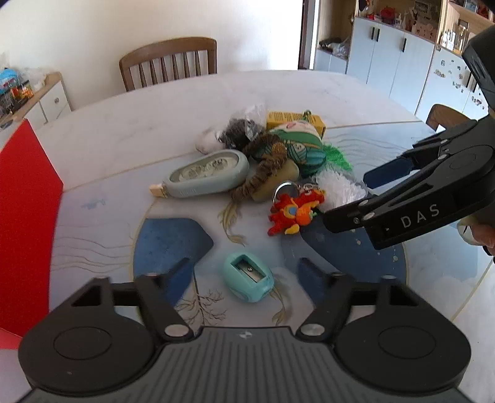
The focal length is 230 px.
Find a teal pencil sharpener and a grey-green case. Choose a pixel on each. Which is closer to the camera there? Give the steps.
Teal pencil sharpener: pixel (248, 280), depth ≈ 15.1 cm
Grey-green case: pixel (208, 177), depth ≈ 20.9 cm
Compare the depths: 15.1 < 20.9
Closer: teal pencil sharpener
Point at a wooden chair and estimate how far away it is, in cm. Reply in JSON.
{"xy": [169, 49], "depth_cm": 84.3}
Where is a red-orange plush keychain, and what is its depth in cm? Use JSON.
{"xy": [294, 211], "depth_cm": 19.1}
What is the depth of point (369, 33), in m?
1.60
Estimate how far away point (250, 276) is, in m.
0.16
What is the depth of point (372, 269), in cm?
17.1
